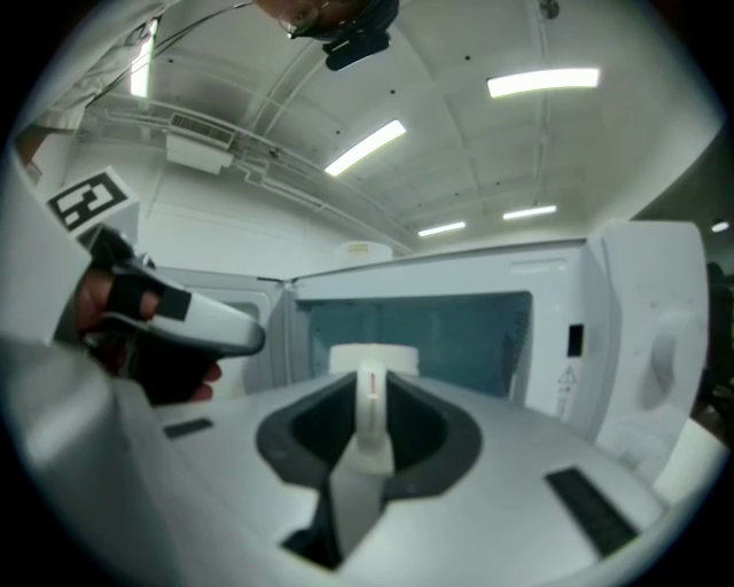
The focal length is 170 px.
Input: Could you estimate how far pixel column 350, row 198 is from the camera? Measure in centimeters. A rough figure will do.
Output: The depth is 382 centimeters.
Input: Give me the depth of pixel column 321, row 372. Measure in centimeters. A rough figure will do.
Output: Depth: 30 centimeters.
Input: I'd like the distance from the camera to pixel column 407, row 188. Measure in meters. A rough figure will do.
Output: Around 3.85 meters.
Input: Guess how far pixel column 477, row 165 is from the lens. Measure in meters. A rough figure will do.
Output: About 2.77 meters.
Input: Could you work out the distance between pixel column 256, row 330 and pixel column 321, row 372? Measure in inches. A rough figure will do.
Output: 9 inches or so.
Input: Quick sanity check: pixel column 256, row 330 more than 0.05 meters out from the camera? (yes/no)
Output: yes
